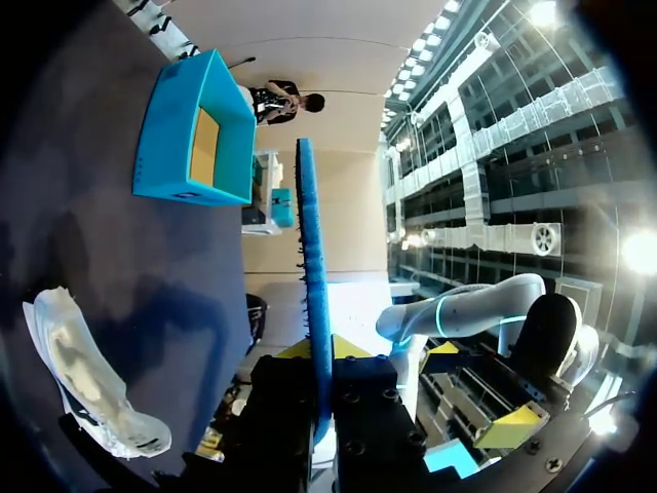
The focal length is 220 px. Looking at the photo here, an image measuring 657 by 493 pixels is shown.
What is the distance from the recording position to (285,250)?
7.755ft

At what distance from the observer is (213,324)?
2.016 feet

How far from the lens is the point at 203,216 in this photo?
0.581 meters

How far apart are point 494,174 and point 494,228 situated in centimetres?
110.9

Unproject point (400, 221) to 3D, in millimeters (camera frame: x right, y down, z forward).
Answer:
(2278, -933, 6332)

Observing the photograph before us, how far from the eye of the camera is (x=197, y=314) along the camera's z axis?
524mm

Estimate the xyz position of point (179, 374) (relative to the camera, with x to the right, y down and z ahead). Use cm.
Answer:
(-35.8, 29.8, 37.5)

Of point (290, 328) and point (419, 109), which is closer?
point (290, 328)

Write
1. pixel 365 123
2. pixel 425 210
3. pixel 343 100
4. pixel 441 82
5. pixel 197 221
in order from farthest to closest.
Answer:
pixel 425 210
pixel 441 82
pixel 365 123
pixel 343 100
pixel 197 221

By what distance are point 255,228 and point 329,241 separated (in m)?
0.834

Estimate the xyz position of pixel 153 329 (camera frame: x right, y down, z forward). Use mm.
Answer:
(-358, 160, 323)

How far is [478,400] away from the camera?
9.707 ft

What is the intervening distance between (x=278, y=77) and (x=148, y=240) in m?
2.098

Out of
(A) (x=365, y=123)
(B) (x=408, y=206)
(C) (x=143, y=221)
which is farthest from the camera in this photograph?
(B) (x=408, y=206)

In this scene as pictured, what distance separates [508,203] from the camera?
2802 millimetres

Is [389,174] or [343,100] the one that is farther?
[389,174]

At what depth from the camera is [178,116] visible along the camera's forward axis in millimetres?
256

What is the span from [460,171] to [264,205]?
4.106 metres

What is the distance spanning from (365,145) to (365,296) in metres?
1.831

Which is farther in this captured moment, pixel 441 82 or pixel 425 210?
pixel 425 210

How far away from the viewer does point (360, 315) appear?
1.968m

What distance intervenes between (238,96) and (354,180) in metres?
2.176

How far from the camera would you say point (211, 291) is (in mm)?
632
